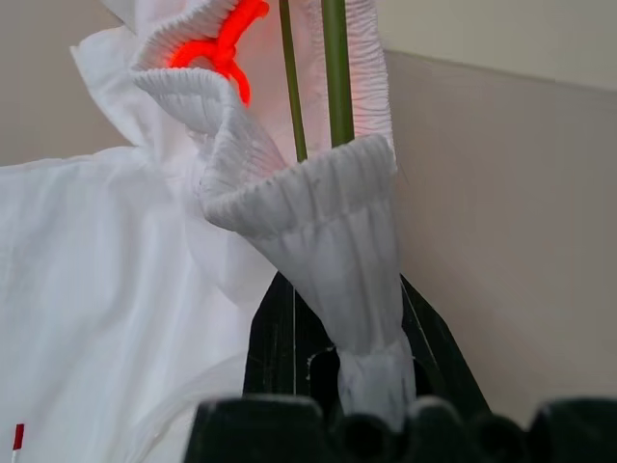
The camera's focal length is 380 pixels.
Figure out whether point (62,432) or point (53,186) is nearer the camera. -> Point (62,432)
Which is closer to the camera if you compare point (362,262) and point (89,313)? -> Point (362,262)
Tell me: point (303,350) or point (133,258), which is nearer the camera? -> Point (303,350)
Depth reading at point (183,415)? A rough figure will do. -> 0.18 m
